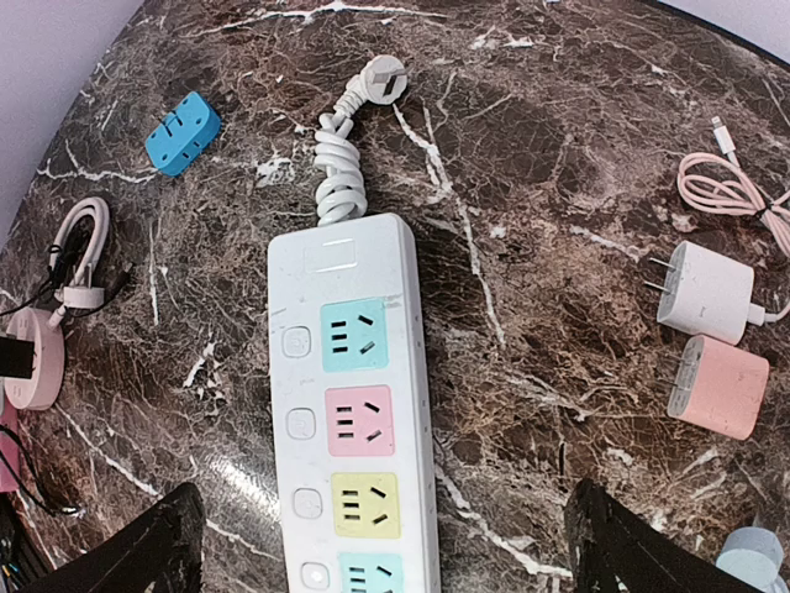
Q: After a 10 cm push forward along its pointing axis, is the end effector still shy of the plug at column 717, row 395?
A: No.
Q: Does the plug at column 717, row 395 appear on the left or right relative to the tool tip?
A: right
